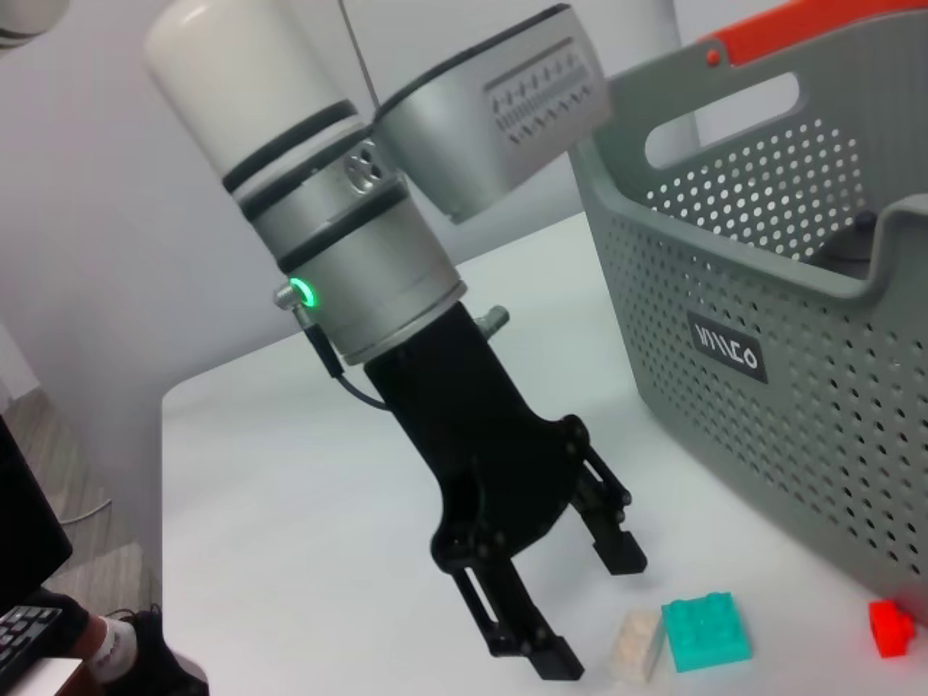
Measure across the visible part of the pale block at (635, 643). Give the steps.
Real span ≈ 1.9 cm
Opposite edges: (616, 637), (659, 651)
Span in pixels = √((659 - 616)² + (651 - 637)²) = 45 px
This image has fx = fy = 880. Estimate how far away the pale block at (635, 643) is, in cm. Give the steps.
Distance from the camera = focal length × real span / span in pixels = 880 × 1.9 / 45 = 37.2 cm
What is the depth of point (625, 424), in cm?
55.1
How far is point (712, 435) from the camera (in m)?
0.449
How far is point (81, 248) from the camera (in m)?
0.807
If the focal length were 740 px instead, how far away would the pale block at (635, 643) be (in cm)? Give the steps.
Distance from the camera = focal length × real span / span in pixels = 740 × 1.9 / 45 = 31.2 cm
